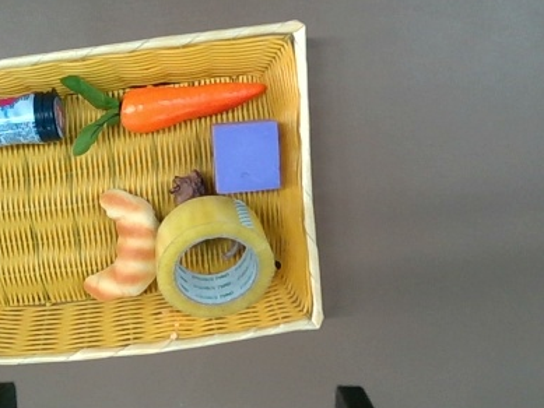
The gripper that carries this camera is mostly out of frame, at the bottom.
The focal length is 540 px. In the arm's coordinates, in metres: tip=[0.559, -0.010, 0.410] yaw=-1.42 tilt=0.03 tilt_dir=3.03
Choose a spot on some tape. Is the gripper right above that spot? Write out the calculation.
Tape: pixel (211, 217)
Going straight down, the gripper lands at: (205, 213)
Offset right in the picture: about 0.006 m
Offset up in the picture: about -0.004 m
Picture right, in the arm's axes = (cos(yaw), sin(yaw)) = (cos(-1.42), sin(-1.42)) = (0.150, -0.989)
Picture up, in the arm's axes = (-sin(yaw), cos(yaw)) = (0.989, 0.150)
Move = offset right * picture right + offset up * picture up = 0.006 * (0.150, -0.989) + (-0.004) * (0.989, 0.150) = (-0.003, -0.007) m
Goal = tip + move = (0.559, -0.010) + (-0.003, -0.007) = (0.556, -0.017) m
Length of the move = sqrt((-0.003)^2 + (-0.007)^2) = 0.008 m
Lined up (within 0.02 m)? 0.008 < 0.02, so yes
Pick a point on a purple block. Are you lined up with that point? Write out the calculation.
Purple block: pixel (246, 147)
Going straight down, the gripper lands at: (205, 213)
Offset right in the picture: about 0.039 m
Offset up in the picture: about 0.059 m
Picture right, in the arm's axes = (cos(yaw), sin(yaw)) = (cos(-1.42), sin(-1.42)) = (0.150, -0.989)
Picture up, in the arm's axes = (-sin(yaw), cos(yaw)) = (0.989, 0.150)
Move = offset right * picture right + offset up * picture up = 0.039 * (0.150, -0.989) + 0.059 * (0.989, 0.150) = (0.064, -0.030) m
Goal = tip + move = (0.559, -0.010) + (0.064, -0.030) = (0.623, -0.040) m
Length of the move = sqrt(0.064^2 + (-0.030)^2) = 0.071 m
Lined up (within 0.02 m)? 0.071 >= 0.02, so no
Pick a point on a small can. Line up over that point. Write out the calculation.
Small can: pixel (25, 119)
Going straight down, the gripper lands at: (205, 213)
Offset right in the picture: about -0.165 m
Offset up in the picture: about 0.086 m
Picture right, in the arm's axes = (cos(yaw), sin(yaw)) = (cos(-1.42), sin(-1.42)) = (0.150, -0.989)
Picture up, in the arm's axes = (-sin(yaw), cos(yaw)) = (0.989, 0.150)
Move = offset right * picture right + offset up * picture up = -0.165 * (0.150, -0.989) + 0.086 * (0.989, 0.150) = (0.060, 0.176) m
Goal = tip + move = (0.559, -0.010) + (0.060, 0.176) = (0.619, 0.166) m
Length of the move = sqrt(0.060^2 + 0.176^2) = 0.186 m
Lined up to begin with (within 0.02 m)? 0.186 >= 0.02, so no
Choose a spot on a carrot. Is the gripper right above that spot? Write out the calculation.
Carrot: pixel (153, 108)
Going straight down, the gripper lands at: (205, 213)
Offset right in the picture: about -0.048 m
Offset up in the picture: about 0.095 m
Picture right, in the arm's axes = (cos(yaw), sin(yaw)) = (cos(-1.42), sin(-1.42)) = (0.150, -0.989)
Picture up, in the arm's axes = (-sin(yaw), cos(yaw)) = (0.989, 0.150)
Move = offset right * picture right + offset up * picture up = -0.048 * (0.150, -0.989) + 0.095 * (0.989, 0.150) = (0.087, 0.062) m
Goal = tip + move = (0.559, -0.010) + (0.087, 0.062) = (0.646, 0.052) m
Length of the move = sqrt(0.087^2 + 0.062^2) = 0.107 m
Lined up (within 0.02 m)? 0.107 >= 0.02, so no
